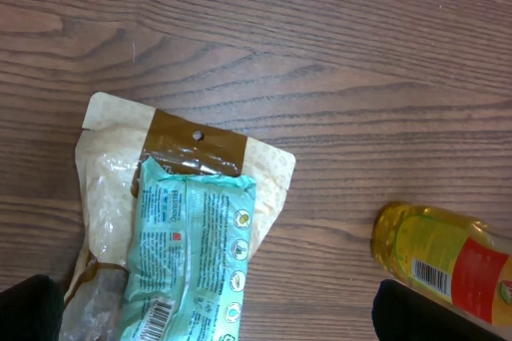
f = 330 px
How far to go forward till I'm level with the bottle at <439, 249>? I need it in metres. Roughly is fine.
Roughly 0.10 metres
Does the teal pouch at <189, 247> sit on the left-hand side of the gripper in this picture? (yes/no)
Yes
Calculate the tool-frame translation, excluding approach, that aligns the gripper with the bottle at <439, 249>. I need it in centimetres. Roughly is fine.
Right by 15 centimetres; down by 6 centimetres
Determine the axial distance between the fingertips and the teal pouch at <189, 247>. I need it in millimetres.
Roughly 91 millimetres
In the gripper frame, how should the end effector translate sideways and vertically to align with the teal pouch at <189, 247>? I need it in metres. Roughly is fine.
Left by 0.01 metres; down by 0.05 metres
